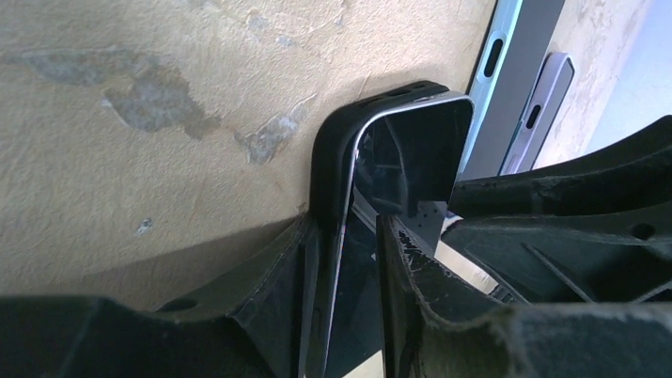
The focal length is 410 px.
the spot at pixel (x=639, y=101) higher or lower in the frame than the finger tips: higher
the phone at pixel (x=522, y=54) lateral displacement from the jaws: right by 93 millimeters
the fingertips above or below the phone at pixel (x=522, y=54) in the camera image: below
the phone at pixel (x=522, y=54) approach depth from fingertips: 110 millimeters
